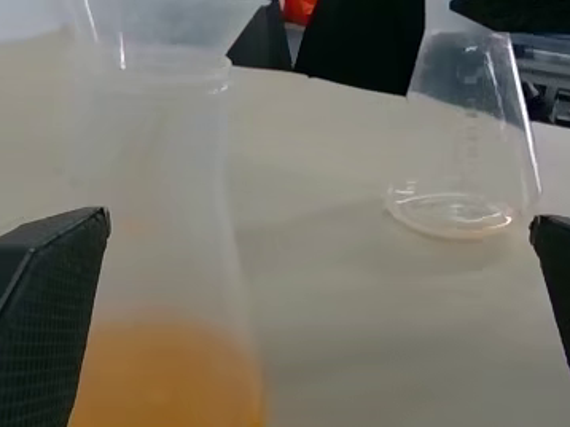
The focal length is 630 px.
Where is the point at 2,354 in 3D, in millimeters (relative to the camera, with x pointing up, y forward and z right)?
(-15, 64, -29)

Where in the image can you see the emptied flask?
(467, 126)

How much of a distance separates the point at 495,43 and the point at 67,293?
1.005 feet

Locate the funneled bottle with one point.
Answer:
(158,285)

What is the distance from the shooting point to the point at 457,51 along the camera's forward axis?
0.343 metres

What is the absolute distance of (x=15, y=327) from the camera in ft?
0.220

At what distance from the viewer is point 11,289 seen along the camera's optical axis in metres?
0.068

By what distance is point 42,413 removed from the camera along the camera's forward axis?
74mm

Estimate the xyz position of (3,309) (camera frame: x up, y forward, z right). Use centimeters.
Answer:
(-1.0, 6.5, -2.9)

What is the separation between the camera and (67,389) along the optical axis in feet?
0.271

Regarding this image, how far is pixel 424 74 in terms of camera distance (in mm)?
357

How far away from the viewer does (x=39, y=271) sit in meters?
0.073

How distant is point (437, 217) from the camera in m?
0.409
